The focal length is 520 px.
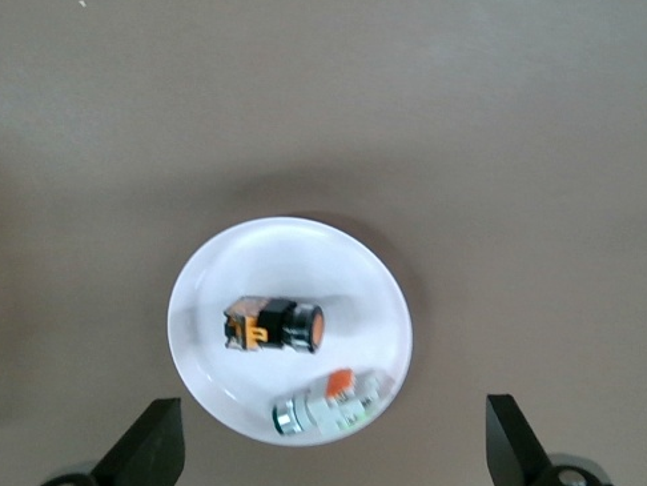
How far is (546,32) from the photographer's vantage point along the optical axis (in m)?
0.328

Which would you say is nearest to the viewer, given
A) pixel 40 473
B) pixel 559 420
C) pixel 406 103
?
pixel 406 103

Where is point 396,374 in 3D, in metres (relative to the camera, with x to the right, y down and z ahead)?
(0.056, 0.100, 0.395)

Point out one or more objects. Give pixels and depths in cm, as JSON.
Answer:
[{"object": "pink plate", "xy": [205, 297], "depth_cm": 41.0}]

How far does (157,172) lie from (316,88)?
135mm

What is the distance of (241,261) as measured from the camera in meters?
0.399

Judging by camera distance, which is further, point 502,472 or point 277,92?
point 277,92

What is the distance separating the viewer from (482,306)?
38.5 centimetres

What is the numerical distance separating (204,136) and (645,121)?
312 mm

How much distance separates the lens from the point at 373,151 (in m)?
0.366

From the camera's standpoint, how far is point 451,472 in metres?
0.425

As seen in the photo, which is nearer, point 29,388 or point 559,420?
point 559,420

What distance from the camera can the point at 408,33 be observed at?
1.121 ft

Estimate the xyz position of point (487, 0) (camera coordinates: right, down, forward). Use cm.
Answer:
(11.0, -16.2, 32.8)

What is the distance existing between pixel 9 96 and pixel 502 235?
1.240ft

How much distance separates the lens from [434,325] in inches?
15.53

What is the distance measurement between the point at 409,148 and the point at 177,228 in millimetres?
185

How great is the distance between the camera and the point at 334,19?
0.346m
